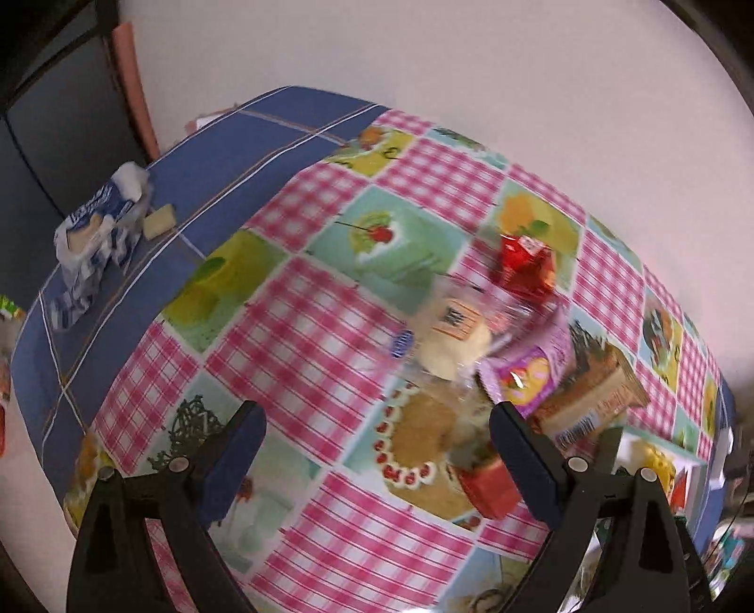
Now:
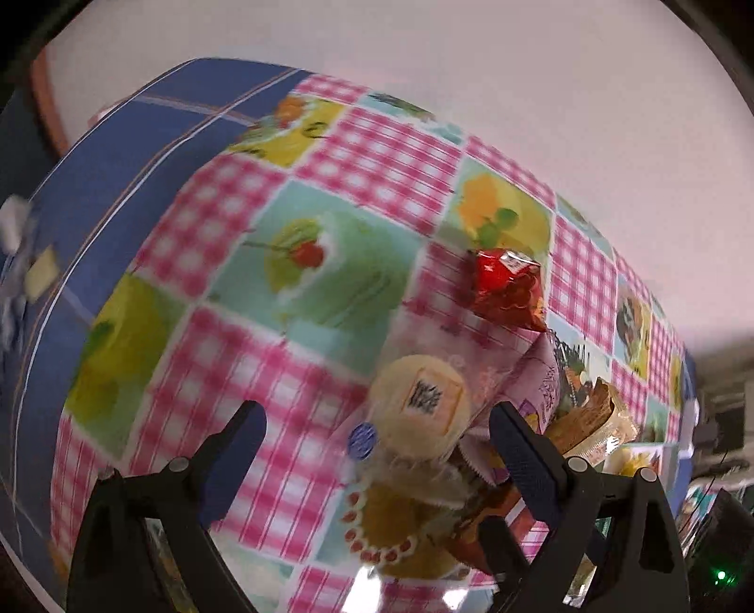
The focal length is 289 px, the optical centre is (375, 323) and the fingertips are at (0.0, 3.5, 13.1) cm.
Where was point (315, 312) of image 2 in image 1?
[381, 271]
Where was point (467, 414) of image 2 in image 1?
[485, 338]
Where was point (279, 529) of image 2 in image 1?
[319, 428]
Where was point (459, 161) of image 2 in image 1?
[502, 182]
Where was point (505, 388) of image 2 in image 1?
[520, 336]
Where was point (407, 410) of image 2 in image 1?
[438, 323]
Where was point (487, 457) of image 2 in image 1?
[502, 383]
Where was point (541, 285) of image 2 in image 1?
[553, 265]
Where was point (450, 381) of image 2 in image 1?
[472, 311]
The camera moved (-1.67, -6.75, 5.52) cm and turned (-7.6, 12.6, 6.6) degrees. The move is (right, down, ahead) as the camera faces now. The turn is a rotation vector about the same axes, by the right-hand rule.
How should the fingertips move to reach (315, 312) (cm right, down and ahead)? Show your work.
In image 1: (381, 271)
Lens distortion: small
With the camera's turn undone = (381, 271) rotated by (7.6, -12.6, -6.6) degrees = (307, 232)
Parallax in y = 232 - 312 = -80 px
Pixels from centre = 232 - 323 = -91 px
Depth = (focal length × move down - pixels from centre × move ahead) / parallax = (289 × (-6.75) - (-91) × 5.52) / (-80) = (-1950.75 - (-502.32)) / (-80) = -1448.43 / (-80) = 18.1 cm
Right of the camera = (x - centre x) × depth / focal length = (315 - 375) × 18.1 / 289 = -3.8 cm
Down from the camera = (y - centre y) × depth / focal length = (312 - 323) × 18.1 / 289 = -0.7 cm
From the fingertips = (right, down, depth) - fingertips = (-3.8, -0.7, 18.1) - (0.0, 3.5, 13.1) = (-3.8, -4.2, 5.0) cm
Is that point where the fingertips would close? no
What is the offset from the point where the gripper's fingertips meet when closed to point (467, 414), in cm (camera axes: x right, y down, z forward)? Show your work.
In image 1: (485, 338)
Lens distortion: small
With the camera's turn undone = (485, 338) rotated by (7.6, -12.6, -6.6) degrees = (416, 291)
Parallax in y = 291 - 414 = -123 px
Pixels from centre = 291 - 323 = -32 px
Depth = (focal length × move down - pixels from centre × move ahead) / parallax = (289 × (-6.75) - (-32) × 5.52) / (-123) = (-1950.75 - (-176.64)) / (-123) = -1774.11 / (-123) = 14.4 cm
Right of the camera ≈ 4.9 cm
Down from the camera ≈ 4.8 cm
From the fingertips = (right, down, depth) - fingertips = (4.9, 4.8, 14.4) - (0.0, 3.5, 13.1) = (4.9, 1.3, 1.3) cm
Is that point where the fingertips would close? maybe
